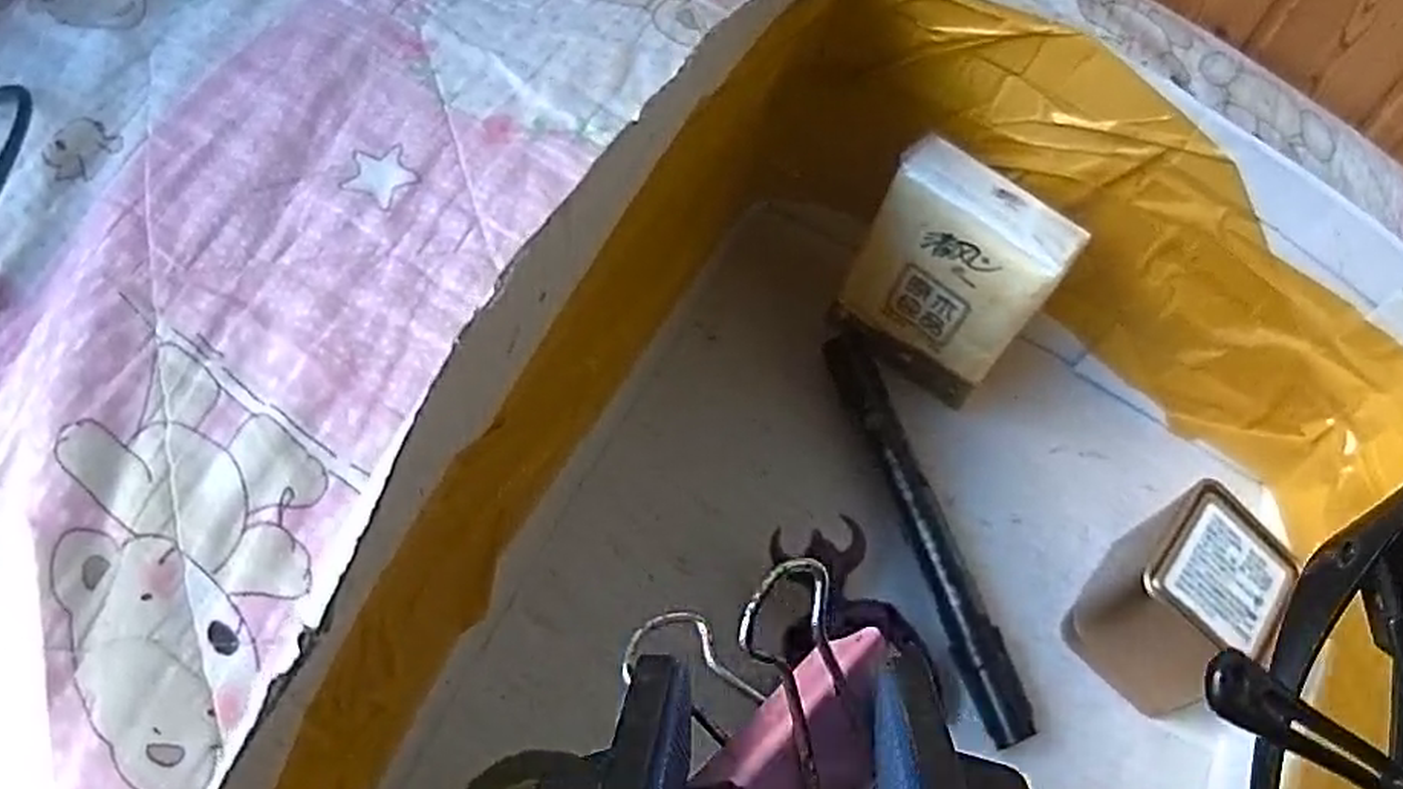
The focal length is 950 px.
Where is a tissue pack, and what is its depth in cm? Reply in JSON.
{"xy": [963, 275], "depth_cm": 25.9}
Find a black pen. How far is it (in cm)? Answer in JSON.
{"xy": [930, 545], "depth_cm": 26.8}
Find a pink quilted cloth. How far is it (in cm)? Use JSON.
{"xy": [325, 38], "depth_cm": 31.6}
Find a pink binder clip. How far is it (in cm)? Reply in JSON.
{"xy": [787, 751], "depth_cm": 12.2}
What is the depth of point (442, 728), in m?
0.222
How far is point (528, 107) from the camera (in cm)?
32.3
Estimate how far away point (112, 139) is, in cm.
27.5
